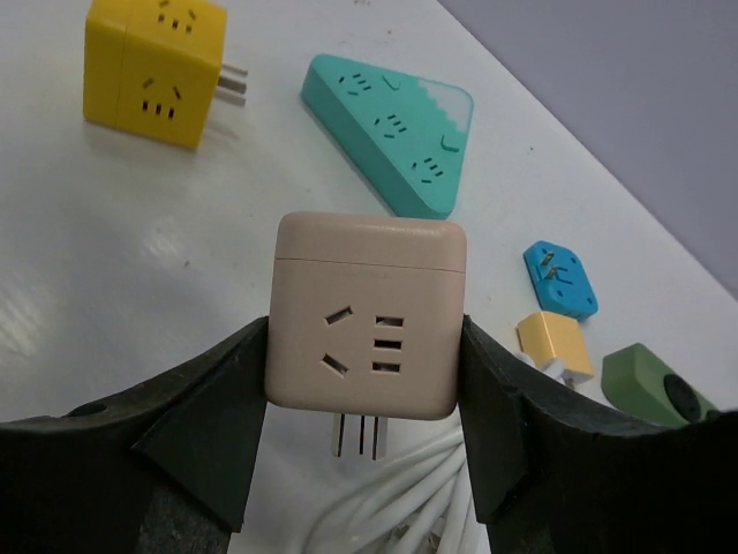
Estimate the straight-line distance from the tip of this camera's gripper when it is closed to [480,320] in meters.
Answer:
0.179

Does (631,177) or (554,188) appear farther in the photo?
(631,177)

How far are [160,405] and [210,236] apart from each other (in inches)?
6.85

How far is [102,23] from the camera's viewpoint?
0.199 meters

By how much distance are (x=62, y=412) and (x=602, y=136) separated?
0.621 meters

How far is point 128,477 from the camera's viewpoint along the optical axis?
6.5 centimetres

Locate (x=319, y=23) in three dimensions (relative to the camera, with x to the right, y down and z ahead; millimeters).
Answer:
(-54, -230, 413)

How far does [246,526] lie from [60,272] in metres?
0.132

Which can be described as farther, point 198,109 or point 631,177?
point 631,177

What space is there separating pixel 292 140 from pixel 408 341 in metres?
0.226

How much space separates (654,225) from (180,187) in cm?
56.3

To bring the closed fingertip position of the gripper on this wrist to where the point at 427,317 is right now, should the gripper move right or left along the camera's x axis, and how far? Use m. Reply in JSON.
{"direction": "right", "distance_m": 0.019}

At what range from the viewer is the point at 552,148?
0.535 m

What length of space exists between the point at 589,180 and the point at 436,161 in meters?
0.307

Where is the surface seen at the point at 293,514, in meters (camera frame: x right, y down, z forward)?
(-0.036, 0.101, 0.189)

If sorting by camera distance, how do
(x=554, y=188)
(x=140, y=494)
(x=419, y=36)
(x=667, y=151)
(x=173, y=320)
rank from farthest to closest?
1. (x=667, y=151)
2. (x=419, y=36)
3. (x=554, y=188)
4. (x=173, y=320)
5. (x=140, y=494)

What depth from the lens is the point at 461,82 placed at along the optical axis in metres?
0.503

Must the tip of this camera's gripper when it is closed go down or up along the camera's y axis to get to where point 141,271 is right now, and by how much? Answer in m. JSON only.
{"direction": "up", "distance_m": 0.020}

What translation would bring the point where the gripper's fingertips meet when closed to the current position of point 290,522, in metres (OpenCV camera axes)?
(-0.031, 0.084, 0.038)

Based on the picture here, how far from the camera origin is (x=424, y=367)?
0.125m

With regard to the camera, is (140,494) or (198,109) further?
(198,109)

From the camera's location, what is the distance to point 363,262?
126mm

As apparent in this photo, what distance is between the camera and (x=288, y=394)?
12.5cm

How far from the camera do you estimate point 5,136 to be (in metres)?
0.211

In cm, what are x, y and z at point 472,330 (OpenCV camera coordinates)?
(2.7, 1.6, 13.1)

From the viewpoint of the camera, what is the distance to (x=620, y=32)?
0.514 metres

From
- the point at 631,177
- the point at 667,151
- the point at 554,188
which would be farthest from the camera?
the point at 631,177
